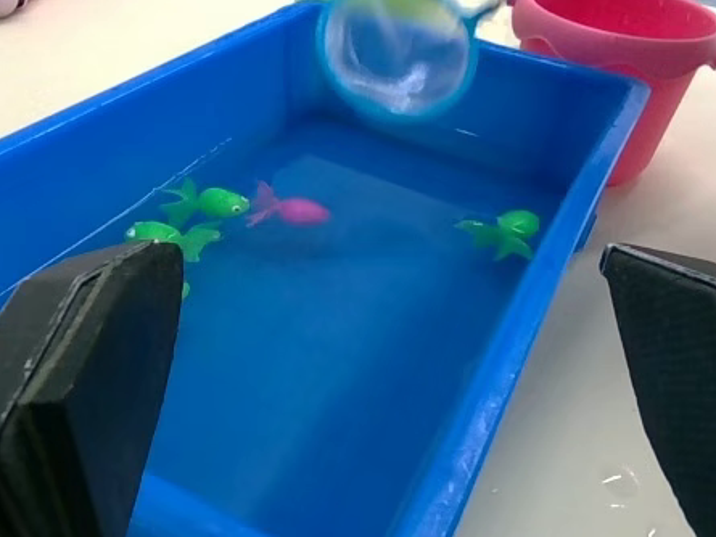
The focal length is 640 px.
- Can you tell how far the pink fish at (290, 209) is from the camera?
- ~11.9 in.
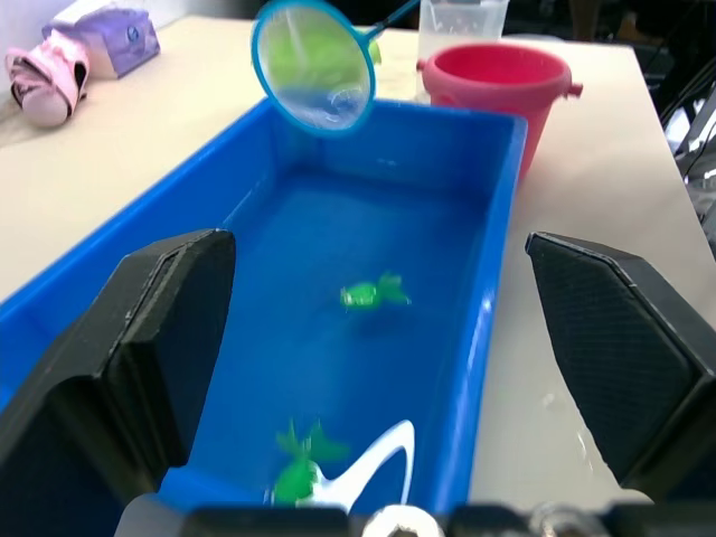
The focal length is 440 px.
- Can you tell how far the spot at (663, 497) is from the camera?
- ~2.5 in.
